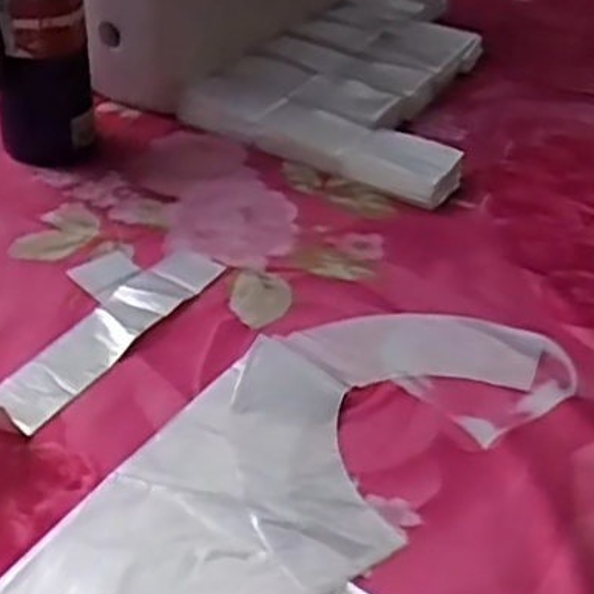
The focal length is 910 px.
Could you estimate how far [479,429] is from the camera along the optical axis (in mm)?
545

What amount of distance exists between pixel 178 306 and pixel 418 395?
0.573 feet

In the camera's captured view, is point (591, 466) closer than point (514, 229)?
Yes

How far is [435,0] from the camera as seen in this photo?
992 millimetres

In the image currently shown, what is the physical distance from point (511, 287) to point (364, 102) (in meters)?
0.242

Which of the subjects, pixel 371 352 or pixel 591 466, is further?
pixel 371 352

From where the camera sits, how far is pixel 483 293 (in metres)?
0.633

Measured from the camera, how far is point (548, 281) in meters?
0.658

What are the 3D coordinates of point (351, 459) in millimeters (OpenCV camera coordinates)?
(31, 92, 519)

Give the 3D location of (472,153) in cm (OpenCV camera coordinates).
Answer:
(15.2, -12.4, 77.8)

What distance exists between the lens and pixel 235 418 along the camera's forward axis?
1.752 ft

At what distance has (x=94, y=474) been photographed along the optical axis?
1.642 ft

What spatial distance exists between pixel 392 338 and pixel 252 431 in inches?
4.95

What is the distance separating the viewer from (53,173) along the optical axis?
29.01 inches

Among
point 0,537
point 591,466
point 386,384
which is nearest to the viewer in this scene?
point 0,537

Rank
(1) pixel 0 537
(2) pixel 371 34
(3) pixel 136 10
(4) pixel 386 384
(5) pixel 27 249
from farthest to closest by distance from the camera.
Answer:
1. (2) pixel 371 34
2. (3) pixel 136 10
3. (5) pixel 27 249
4. (4) pixel 386 384
5. (1) pixel 0 537

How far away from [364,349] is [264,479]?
5.00 inches

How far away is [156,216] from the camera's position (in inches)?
27.66

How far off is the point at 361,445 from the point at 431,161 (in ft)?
0.960

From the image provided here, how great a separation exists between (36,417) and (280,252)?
0.729 ft

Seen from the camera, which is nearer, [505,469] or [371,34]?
[505,469]

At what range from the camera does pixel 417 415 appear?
0.550 metres

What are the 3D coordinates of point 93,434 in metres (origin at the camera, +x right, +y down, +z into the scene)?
(-0.116, 0.078, 0.525)
